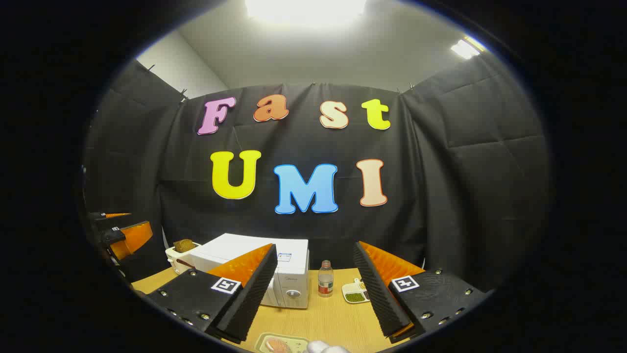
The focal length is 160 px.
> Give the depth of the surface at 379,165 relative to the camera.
0.85 m.
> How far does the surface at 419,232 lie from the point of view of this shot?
0.75 m.
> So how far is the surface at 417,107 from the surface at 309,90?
0.75 m.
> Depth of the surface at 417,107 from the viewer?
0.78 m.
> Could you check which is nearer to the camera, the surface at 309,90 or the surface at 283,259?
The surface at 283,259.
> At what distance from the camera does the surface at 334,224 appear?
0.81 m.
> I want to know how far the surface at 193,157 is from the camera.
0.82 m.
